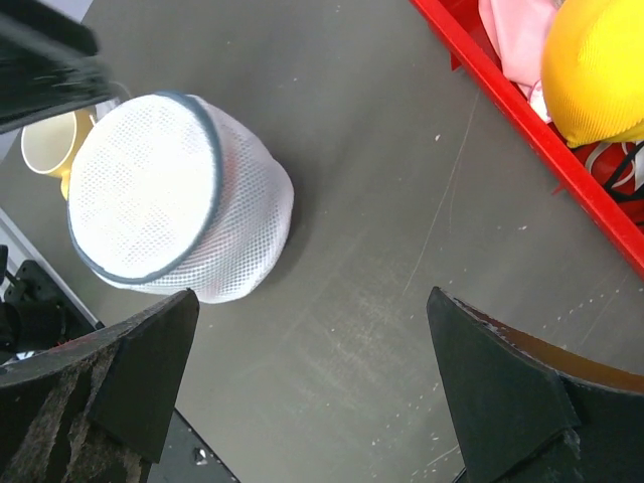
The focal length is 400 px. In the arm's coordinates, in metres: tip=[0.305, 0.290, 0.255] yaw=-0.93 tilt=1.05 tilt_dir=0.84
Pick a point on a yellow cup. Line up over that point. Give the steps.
Yellow cup: pixel (52, 141)
Going straight down, the gripper lands at: (397, 300)
Gap right in the picture ~ -0.364 m
Gap up in the picture ~ 0.173 m
Picture right, in the arm's axes = (cos(yaw), sin(yaw)) = (cos(-0.93), sin(-0.93)) = (0.598, -0.802)
Picture up, in the arm's axes = (-sin(yaw), cos(yaw)) = (0.802, 0.598)
Move = gap right * picture right + gap up * picture up = -0.364 * (0.598, -0.802) + 0.173 * (0.802, 0.598) = (-0.079, 0.395) m
New position = tip + move = (0.305, 0.290) + (-0.079, 0.395) = (0.226, 0.685) m
Length of the move = sqrt((-0.079)**2 + 0.395**2) = 0.403 m
Lined up to begin with (within 0.02 m)? 0.403 >= 0.02, so no
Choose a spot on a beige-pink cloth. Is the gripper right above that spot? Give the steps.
Beige-pink cloth: pixel (517, 24)
Going straight down, the gripper lands at: (397, 300)
Gap right in the picture ~ 0.115 m
Gap up in the picture ~ 0.238 m
Picture right, in the arm's axes = (cos(yaw), sin(yaw)) = (cos(-0.93), sin(-0.93)) = (0.598, -0.802)
Picture up, in the arm's axes = (-sin(yaw), cos(yaw)) = (0.802, 0.598)
Move = gap right * picture right + gap up * picture up = 0.115 * (0.598, -0.802) + 0.238 * (0.802, 0.598) = (0.260, 0.050) m
New position = tip + move = (0.305, 0.290) + (0.260, 0.050) = (0.565, 0.340) m
Length of the move = sqrt(0.260**2 + 0.050**2) = 0.265 m
Lined up (within 0.02 m)? 0.265 >= 0.02, so no
